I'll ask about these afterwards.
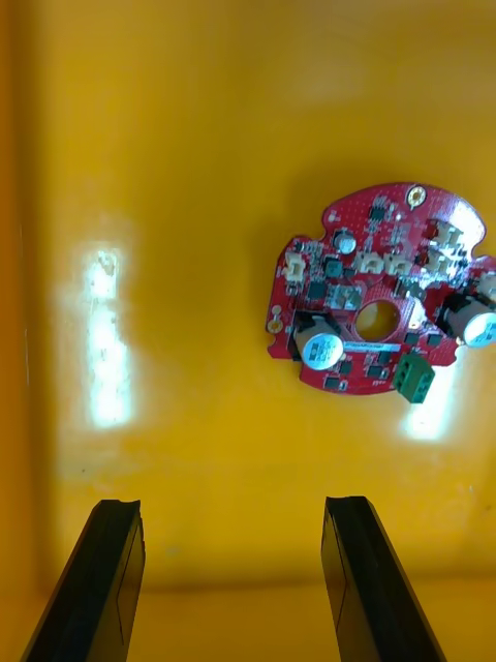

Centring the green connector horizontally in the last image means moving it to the left.
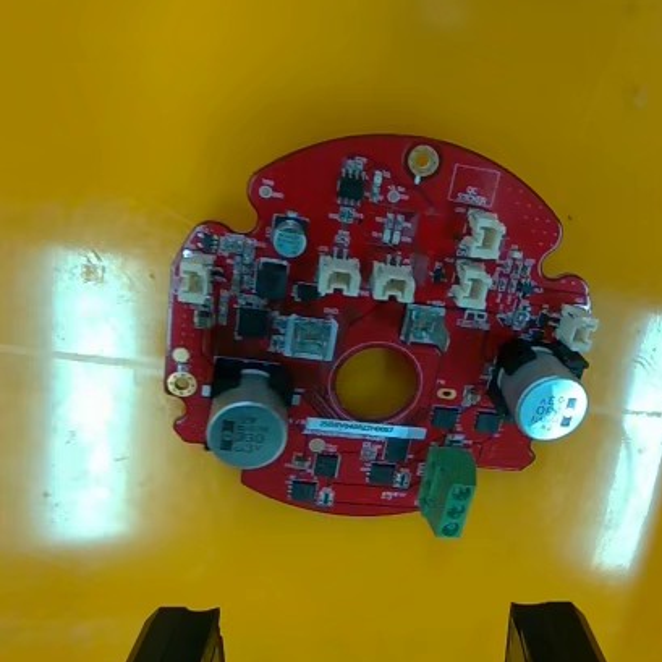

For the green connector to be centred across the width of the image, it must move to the left.
